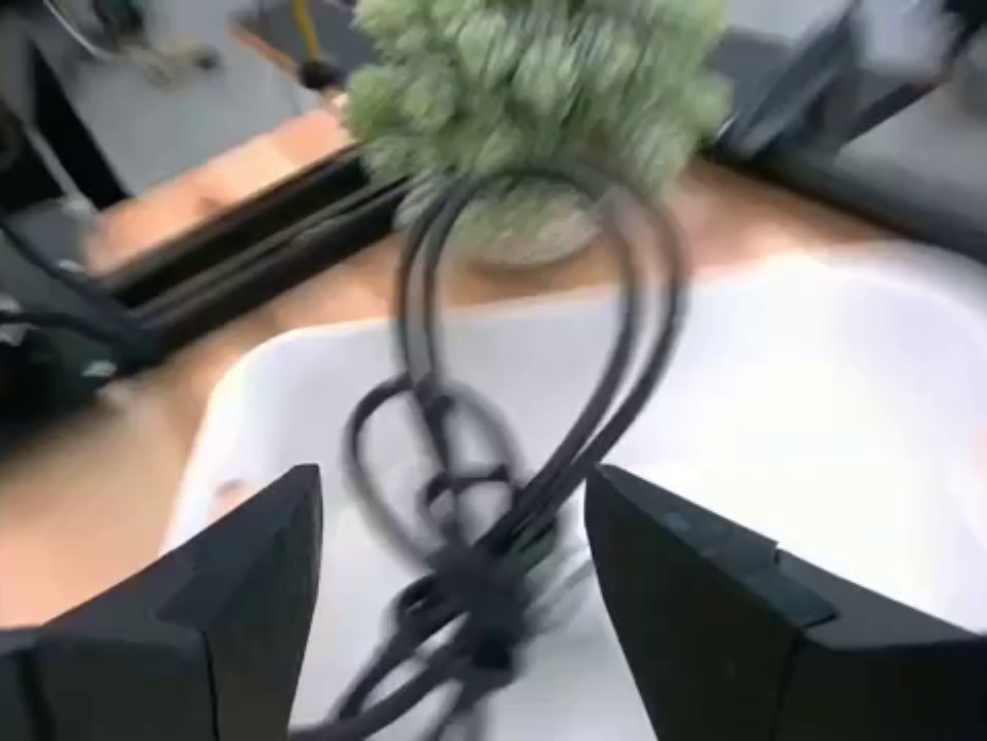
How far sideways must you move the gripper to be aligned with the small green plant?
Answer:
Right 2.7 cm
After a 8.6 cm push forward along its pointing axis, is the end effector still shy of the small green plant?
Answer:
Yep
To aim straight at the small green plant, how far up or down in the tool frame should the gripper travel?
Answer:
Up 6.9 cm
